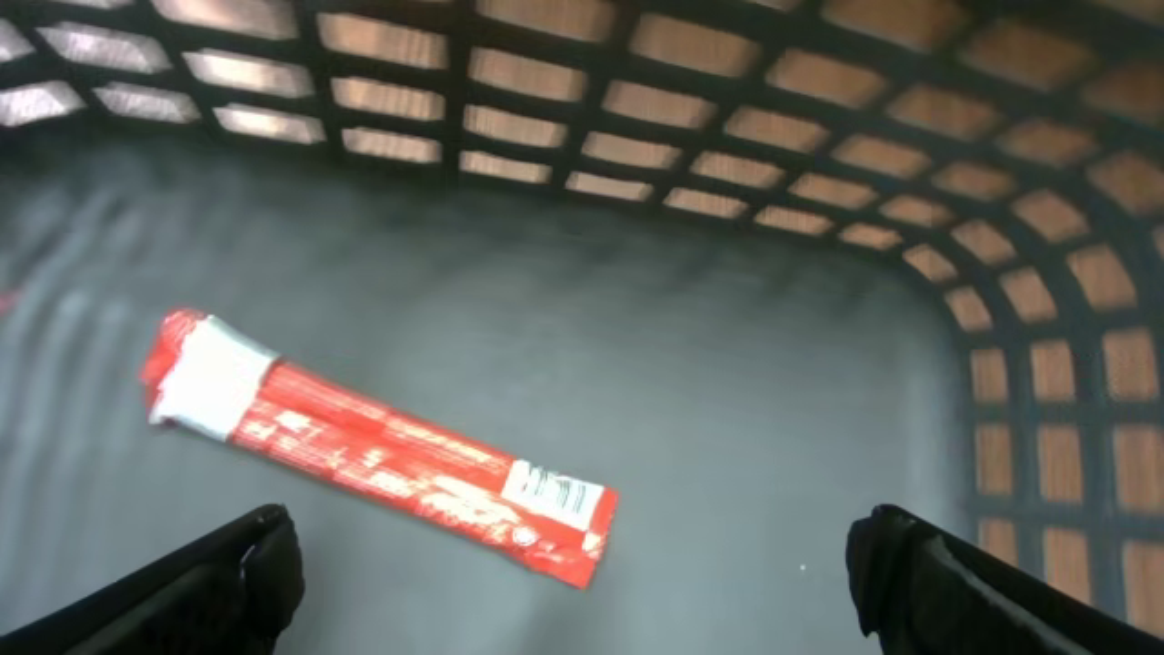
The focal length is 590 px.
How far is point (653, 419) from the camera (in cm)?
21.8
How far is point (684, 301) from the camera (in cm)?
22.7
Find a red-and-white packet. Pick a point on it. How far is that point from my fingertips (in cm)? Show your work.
Where the fingertips would meet: pixel (577, 538), depth ~ 9.5 cm
Red-and-white packet: pixel (224, 388), depth ~ 18.5 cm
Ahead = object depth - fingertip depth = 18.5 - 9.5 = 9.0 cm
Right of the fingertips ~ -11.2 cm
Down from the fingertips ~ -1.5 cm
Straight-line distance = sqrt(ahead**2 + right**2 + down**2) = sqrt(9.0**2 + (-11.2)**2 + (-1.5)**2) = 14.4 cm
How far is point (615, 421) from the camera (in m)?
0.214
